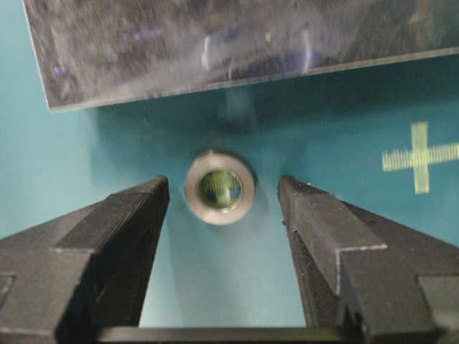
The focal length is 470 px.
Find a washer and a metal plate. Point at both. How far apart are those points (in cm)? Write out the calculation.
Washer: pixel (220, 188), depth ≈ 17.2 cm
Metal plate: pixel (237, 44), depth ≈ 13.6 cm
Difference in the image plane ≈ 4.3 cm
Depth difference = 17.2 - 13.6 = 3.6 cm
Straight-line distance = sqrt(difference in the image plane^2 + depth difference^2) = sqrt(4.3^2 + 3.6^2) = 5.6 cm
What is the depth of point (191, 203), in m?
0.17
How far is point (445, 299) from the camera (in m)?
0.08
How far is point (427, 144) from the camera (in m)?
0.17
